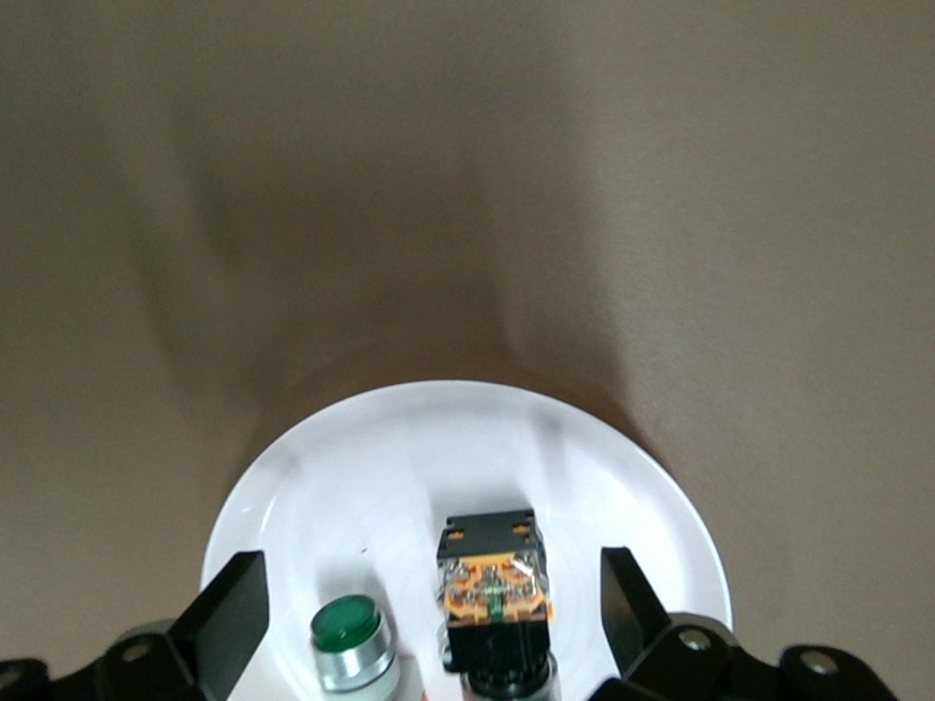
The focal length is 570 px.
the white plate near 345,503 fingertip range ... 2.1 inches.
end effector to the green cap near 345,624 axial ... 1.0 inches.
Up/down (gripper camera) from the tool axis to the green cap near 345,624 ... Down.
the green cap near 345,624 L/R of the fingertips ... Left.
